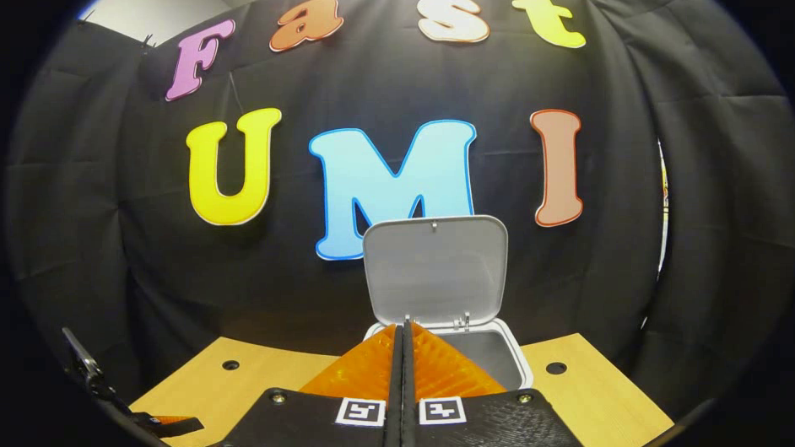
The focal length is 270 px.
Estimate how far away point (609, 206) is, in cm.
53.1
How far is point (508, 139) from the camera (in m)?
0.52
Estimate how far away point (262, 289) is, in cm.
58.7
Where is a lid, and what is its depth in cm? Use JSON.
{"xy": [433, 255], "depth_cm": 34.0}
